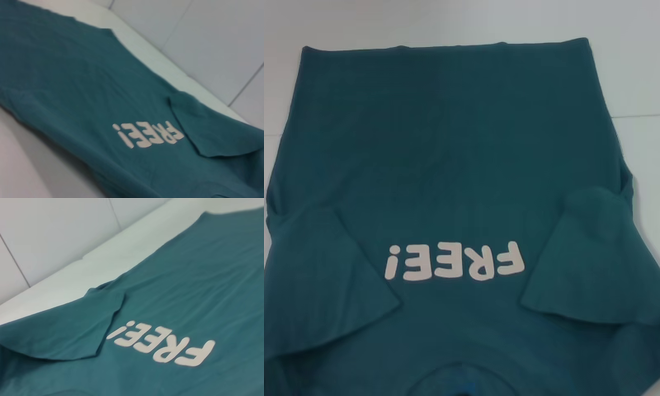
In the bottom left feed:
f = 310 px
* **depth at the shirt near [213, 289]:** 49.3 cm
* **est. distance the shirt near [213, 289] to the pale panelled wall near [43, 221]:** 62.9 cm
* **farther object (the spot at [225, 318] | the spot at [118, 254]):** The spot at [118, 254]
